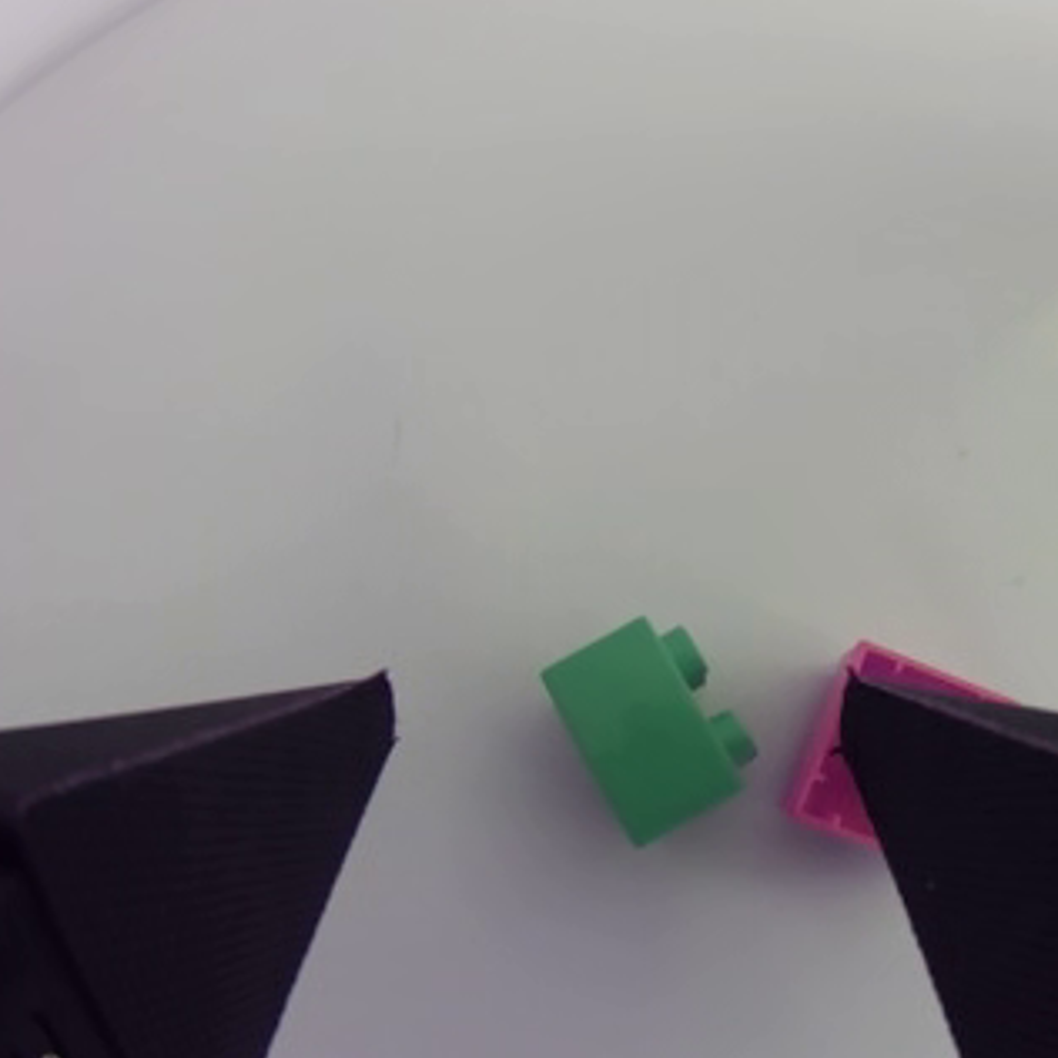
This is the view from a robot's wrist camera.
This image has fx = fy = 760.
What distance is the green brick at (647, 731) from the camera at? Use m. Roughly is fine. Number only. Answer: 0.12
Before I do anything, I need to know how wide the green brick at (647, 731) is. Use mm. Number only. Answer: 20
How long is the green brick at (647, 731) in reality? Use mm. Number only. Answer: 33
